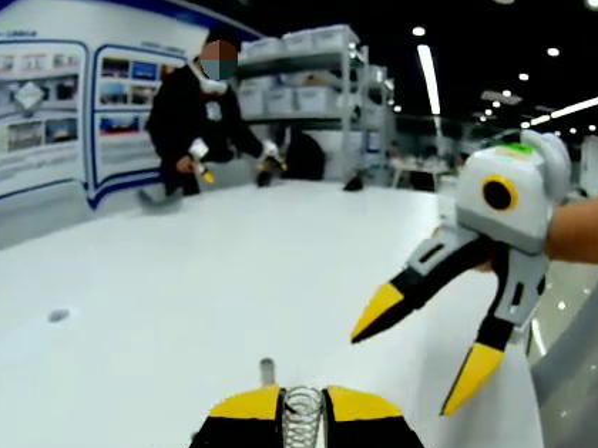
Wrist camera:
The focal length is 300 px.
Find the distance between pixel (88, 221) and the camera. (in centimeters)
88.3 cm
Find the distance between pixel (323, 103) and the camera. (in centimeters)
241.2 cm
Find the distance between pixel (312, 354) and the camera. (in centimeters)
30.1 cm
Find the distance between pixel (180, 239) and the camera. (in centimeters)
67.7 cm
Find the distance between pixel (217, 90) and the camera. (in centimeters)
132.0 cm
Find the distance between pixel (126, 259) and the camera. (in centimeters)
54.6 cm
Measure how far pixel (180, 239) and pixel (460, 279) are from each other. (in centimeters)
60.9 cm
